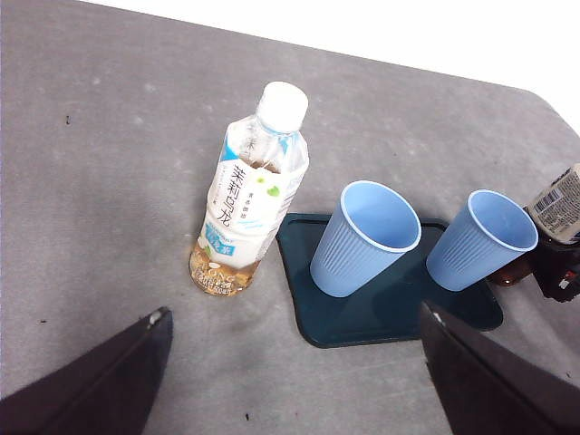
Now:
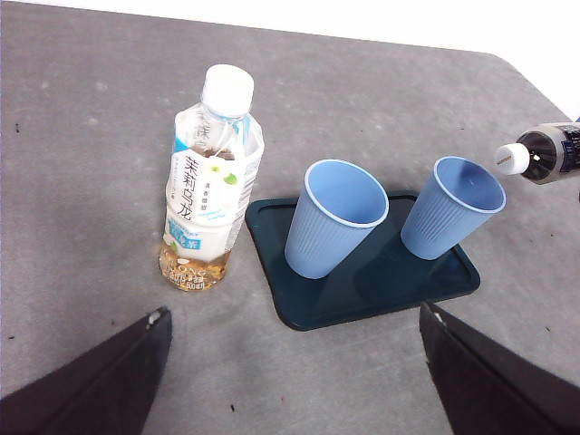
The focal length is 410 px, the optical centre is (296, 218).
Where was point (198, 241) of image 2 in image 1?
[232, 248]
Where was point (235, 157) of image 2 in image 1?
[281, 171]
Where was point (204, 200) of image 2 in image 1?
[245, 209]
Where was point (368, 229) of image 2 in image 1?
[398, 254]
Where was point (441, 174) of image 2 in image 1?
[475, 207]
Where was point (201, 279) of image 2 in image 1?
[228, 285]
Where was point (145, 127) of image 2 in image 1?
[187, 131]
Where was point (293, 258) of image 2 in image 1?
[318, 274]
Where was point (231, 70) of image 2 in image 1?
[289, 88]
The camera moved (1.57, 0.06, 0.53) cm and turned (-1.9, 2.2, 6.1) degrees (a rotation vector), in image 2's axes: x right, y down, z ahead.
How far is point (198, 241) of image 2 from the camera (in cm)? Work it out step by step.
Same point in image 1: (232, 248)
Lens distortion: small
Corrected for the turn = (232, 248) rotated by (1.9, -2.2, -6.1) degrees = (219, 242)
Disparity in x = 219 − 198 = 21 px
Pixels from centre = 219 − 296 = -77 px
Depth = (focal length × move right − pixels from centre × move ahead) / disparity = (410 × 1.57 − (-77) × 0.53) / 21 = (643.7 − (-40.81)) / 21 = 684.51 / 21 = 32.6 cm
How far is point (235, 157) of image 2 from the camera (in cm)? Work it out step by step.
Same point in image 1: (281, 171)
Lens distortion: small
Corrected for the turn = (281, 171) rotated by (1.9, -2.2, -6.1) degrees = (259, 160)
Disparity in x = 259 − 235 = 24 px
Pixels from centre = 259 − 296 = -37 px
Depth = (focal length × move right − pixels from centre × move ahead) / disparity = (410 × 1.57 − (-37) × 0.53) / 24 = (643.7 − (-19.61)) / 24 = 663.31 / 24 = 27.6 cm
